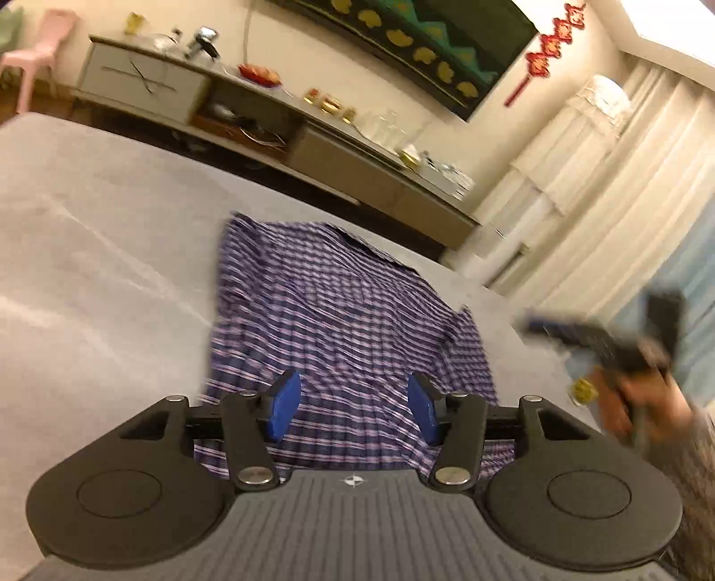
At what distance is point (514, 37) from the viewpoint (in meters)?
1.369

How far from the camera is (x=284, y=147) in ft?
5.077

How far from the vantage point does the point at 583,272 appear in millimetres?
1813

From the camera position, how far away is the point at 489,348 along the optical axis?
574 millimetres

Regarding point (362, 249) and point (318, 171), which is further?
point (318, 171)

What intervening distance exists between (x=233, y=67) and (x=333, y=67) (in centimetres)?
53.9

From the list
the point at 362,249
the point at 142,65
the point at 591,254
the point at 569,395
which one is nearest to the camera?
the point at 362,249

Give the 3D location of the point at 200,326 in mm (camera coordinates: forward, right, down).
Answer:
(263, -128, 20)

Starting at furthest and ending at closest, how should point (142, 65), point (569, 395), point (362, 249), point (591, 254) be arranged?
point (591, 254) > point (142, 65) > point (569, 395) > point (362, 249)

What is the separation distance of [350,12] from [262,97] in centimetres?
64.6

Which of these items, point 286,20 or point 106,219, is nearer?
point 106,219

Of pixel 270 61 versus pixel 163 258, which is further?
pixel 270 61

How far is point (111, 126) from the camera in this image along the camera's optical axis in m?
1.186

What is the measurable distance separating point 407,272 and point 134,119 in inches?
63.84

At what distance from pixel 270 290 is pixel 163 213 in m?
0.161

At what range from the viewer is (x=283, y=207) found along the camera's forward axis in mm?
500

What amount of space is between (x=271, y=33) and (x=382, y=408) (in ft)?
6.023

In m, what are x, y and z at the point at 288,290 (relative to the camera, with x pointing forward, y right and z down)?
(0.333, -0.064, -0.011)

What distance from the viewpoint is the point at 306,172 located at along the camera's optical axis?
1.564 m

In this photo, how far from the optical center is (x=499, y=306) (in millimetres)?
800

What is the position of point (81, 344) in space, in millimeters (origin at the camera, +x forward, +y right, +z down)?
(181, -194, 30)

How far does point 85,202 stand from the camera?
262 millimetres

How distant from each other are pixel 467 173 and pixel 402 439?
7.431 feet
